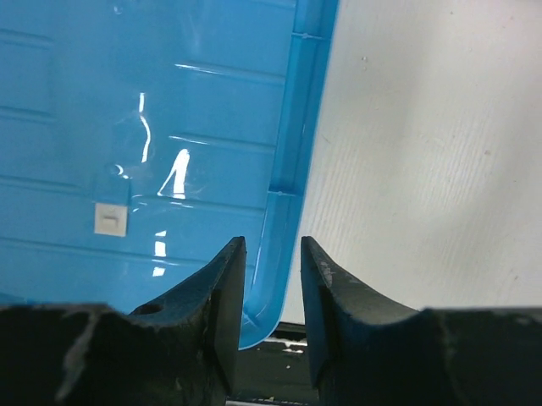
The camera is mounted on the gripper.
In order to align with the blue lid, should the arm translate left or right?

left

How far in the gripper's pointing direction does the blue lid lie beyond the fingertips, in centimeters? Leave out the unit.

8.9

